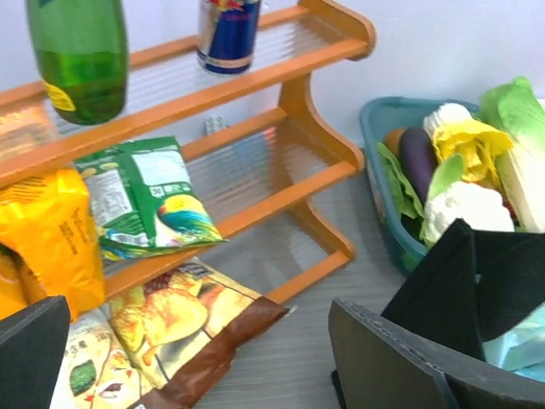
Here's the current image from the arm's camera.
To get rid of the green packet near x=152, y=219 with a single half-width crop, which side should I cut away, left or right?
left
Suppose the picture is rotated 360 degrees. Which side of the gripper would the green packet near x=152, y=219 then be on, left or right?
left
